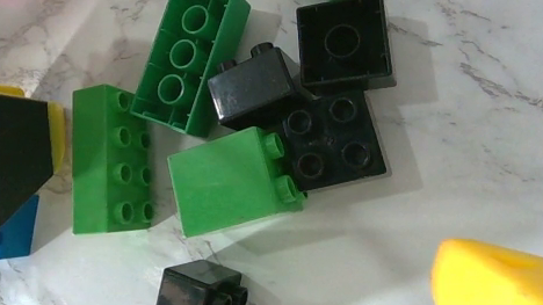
the long green lego @ (110, 171) width estimate:
3.4 centimetres
true length of the long green lego @ (110, 171):
6.1 centimetres
range to the long green lego @ (110, 171):
19.2 centimetres
